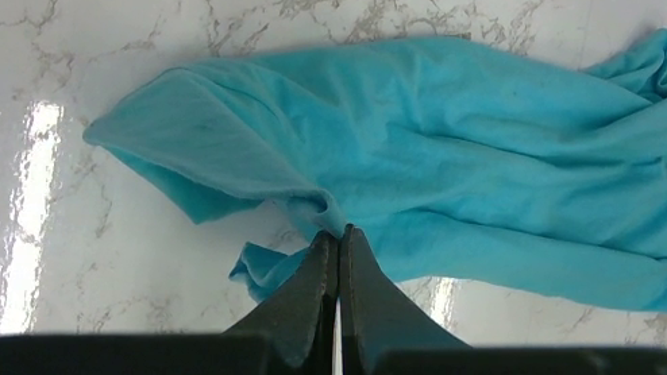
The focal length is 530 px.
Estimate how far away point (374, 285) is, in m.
0.099
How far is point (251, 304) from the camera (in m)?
0.325
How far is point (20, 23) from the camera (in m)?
0.266
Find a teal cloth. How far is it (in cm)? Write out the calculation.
Pixel: (486, 163)
Endpoints: (427, 38), (427, 274)
Span in the image = 274 - 38 = 236 px
Real span ≈ 15.2 cm
Distance from the camera = focal length · real span / span in the image = 530 · 15.2 / 236 = 34.1 cm
